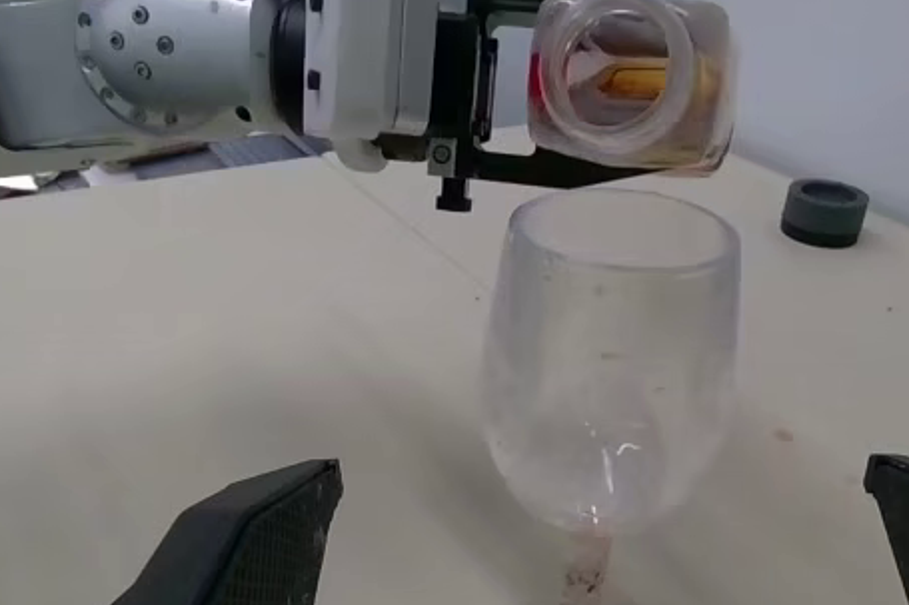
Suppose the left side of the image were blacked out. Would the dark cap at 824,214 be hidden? no
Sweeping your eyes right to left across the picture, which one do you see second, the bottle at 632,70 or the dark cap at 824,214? the bottle
